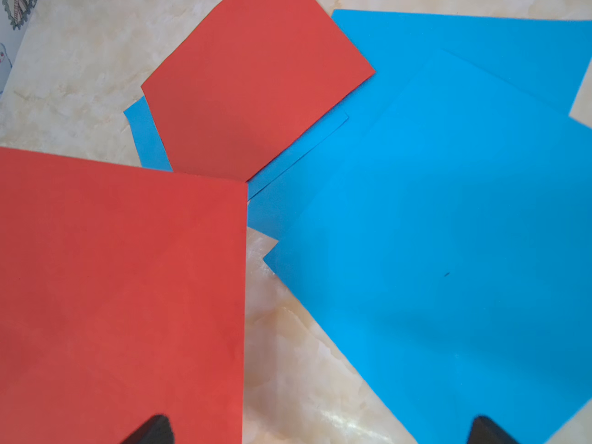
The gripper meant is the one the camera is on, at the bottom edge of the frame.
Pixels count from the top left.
Q: Relative to the hand, does the red paper seen at x=68, y=270 fall on the left or right?
A: Left.
Q: Is the blue paper seen at x=497, y=251 less than 0.29 m from where the fingers end? (Y/N)
A: Y.
Q: In the image, to point at the red paper seen at x=68, y=270, up or down for the end effector?
A: Up.
Q: Along the line the hand is pointing, how far ahead of the fingertips does the red paper seen at x=68, y=270 lie in metres?
A: 0.062 m.
